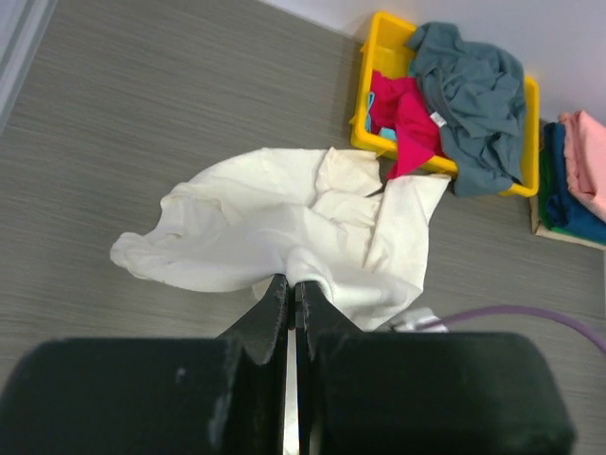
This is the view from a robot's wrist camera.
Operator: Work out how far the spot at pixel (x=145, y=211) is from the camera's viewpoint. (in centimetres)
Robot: Around 51.5 cm.
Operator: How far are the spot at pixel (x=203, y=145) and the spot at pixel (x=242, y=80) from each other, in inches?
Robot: It comes to 5.3 in.
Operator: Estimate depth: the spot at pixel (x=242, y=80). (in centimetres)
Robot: It's roughly 60.5 cm from the lens.
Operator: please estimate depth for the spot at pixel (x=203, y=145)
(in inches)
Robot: Somewhere near 22.1 in.
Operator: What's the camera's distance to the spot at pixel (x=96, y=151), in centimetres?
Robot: About 51.0 cm from the camera.
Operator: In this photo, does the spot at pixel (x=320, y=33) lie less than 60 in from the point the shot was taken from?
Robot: yes
